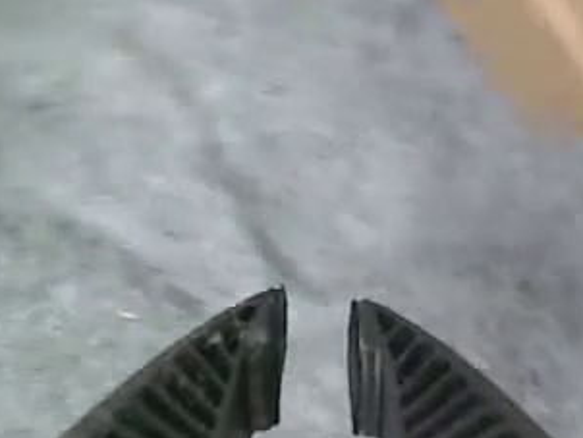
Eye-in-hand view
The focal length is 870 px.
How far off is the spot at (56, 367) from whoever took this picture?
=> 20.2 centimeters
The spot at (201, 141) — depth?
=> 20.1 centimeters
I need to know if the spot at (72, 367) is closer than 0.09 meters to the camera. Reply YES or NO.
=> NO
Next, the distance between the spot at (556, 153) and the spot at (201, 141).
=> 8.6 centimeters
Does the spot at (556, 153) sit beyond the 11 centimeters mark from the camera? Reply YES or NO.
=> YES
